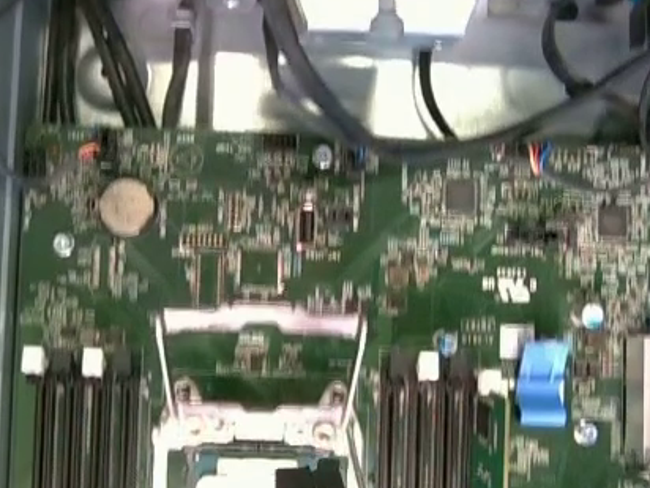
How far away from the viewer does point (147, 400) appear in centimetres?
22.4

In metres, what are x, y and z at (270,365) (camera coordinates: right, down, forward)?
(-0.020, 0.044, 0.229)

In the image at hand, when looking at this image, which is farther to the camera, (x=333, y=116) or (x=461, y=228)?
(x=461, y=228)

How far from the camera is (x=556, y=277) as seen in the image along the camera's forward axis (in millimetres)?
241

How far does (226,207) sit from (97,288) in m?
0.056

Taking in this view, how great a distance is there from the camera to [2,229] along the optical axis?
0.697 feet

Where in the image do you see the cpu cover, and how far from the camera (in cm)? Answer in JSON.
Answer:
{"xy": [264, 315], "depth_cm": 22.4}

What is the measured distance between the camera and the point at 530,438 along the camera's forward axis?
23.8 centimetres

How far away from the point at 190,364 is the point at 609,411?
6.15 inches

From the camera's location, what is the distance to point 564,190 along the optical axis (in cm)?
24.2

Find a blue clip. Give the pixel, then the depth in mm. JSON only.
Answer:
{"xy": [541, 379], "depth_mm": 235}

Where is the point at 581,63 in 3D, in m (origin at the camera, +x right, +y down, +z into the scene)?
(0.103, -0.073, 0.259)

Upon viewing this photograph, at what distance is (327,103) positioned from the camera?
184 mm

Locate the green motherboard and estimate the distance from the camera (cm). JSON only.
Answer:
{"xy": [467, 247], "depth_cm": 23.8}

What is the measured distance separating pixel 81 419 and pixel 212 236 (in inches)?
3.19

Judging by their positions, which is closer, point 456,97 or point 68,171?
point 68,171

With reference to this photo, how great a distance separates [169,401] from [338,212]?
0.090 m

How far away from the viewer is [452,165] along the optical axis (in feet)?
0.782

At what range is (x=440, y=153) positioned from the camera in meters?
0.229
